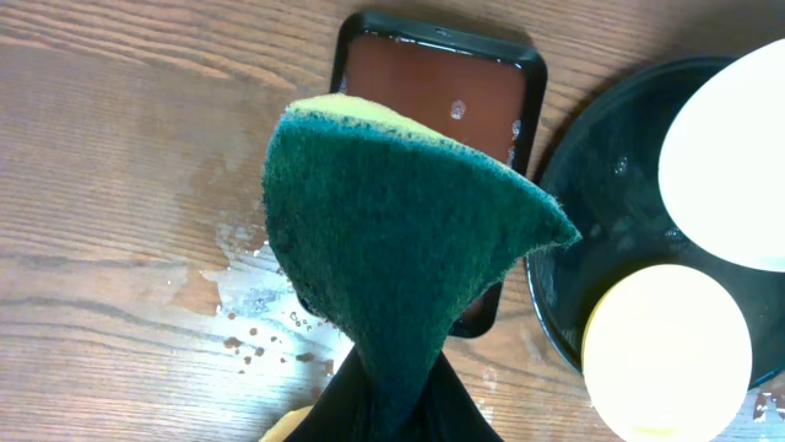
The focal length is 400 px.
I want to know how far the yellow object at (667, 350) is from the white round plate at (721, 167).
Roughly 0.220 m.

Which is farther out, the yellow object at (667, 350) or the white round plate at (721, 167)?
I'd go with the yellow object.

